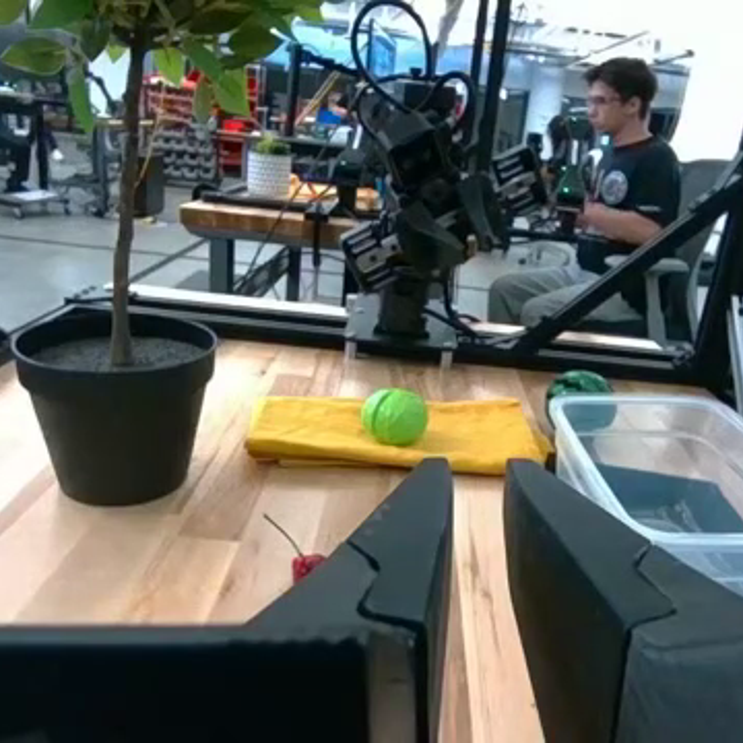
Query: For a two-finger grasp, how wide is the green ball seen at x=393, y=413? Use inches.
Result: 2.0
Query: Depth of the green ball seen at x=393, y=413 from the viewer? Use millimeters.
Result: 532
